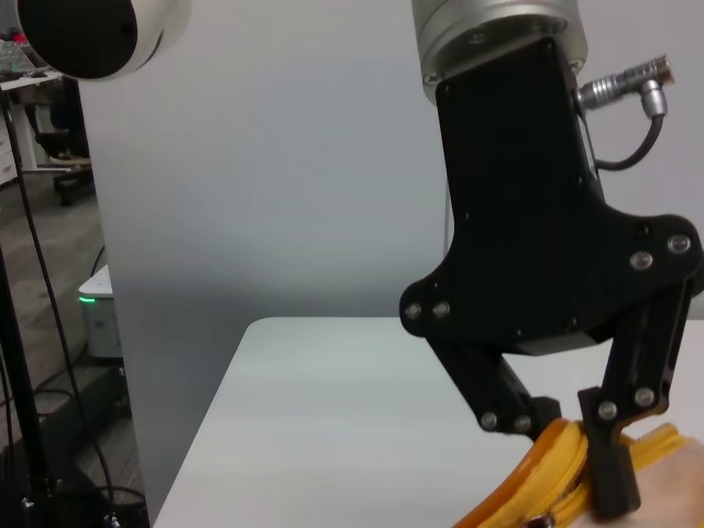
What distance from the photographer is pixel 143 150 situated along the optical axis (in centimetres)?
73.2

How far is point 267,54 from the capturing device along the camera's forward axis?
2.271ft

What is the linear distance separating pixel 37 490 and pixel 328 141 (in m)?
1.012

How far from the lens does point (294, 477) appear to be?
19.40 inches

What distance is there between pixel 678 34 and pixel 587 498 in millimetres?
623

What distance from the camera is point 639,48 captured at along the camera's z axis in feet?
2.193

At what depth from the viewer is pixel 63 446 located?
155.2 cm

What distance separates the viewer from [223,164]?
2.405 feet

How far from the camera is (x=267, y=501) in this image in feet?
1.542

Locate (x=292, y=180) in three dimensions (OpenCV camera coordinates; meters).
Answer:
(-0.074, -0.093, 0.736)

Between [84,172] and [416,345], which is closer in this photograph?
[416,345]

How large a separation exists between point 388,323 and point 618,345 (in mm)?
561

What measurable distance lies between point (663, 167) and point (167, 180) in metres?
0.534

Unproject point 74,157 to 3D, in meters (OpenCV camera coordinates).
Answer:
(-1.571, -0.593, 3.707)

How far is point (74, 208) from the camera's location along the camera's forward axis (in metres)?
3.656

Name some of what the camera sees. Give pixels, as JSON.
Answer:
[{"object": "zipper band", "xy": [539, 473]}]

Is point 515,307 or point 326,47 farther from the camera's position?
point 326,47

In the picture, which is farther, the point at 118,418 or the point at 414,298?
the point at 118,418
